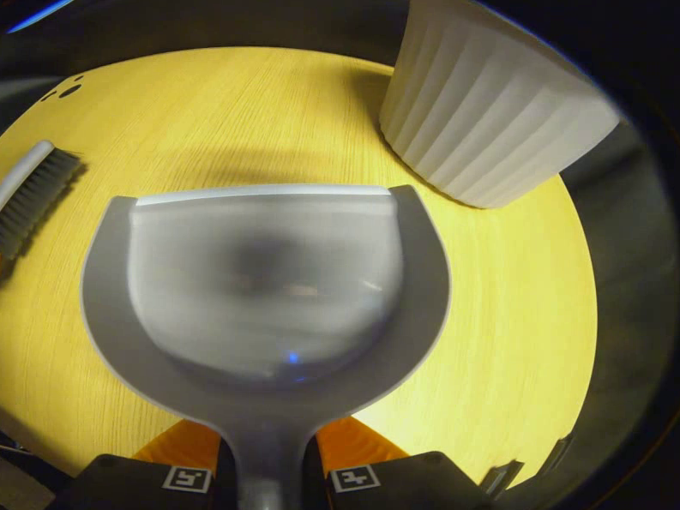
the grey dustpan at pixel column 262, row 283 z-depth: 15cm
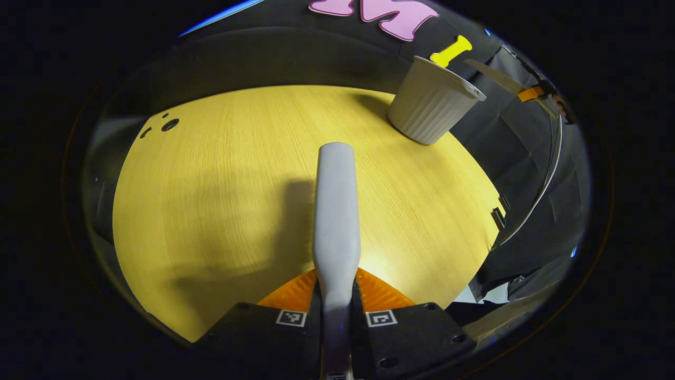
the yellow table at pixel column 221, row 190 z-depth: 19cm
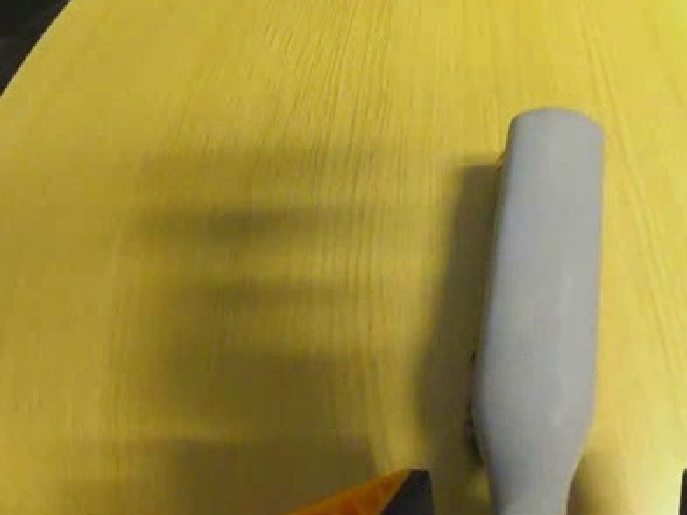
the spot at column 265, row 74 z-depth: 29cm
